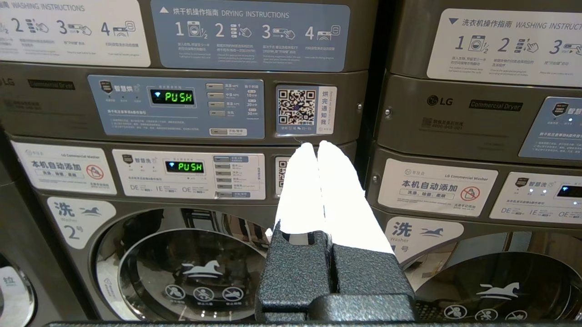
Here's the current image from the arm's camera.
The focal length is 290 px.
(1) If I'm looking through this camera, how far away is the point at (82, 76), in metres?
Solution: 0.471 metres.
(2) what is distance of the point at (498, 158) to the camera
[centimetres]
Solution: 50.5 centimetres.
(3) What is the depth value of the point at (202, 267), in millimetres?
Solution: 725 millimetres.
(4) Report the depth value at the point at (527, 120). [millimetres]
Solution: 466 millimetres.
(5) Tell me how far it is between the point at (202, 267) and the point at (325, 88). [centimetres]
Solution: 51.8 centimetres.
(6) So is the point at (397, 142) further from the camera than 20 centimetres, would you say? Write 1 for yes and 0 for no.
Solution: 1
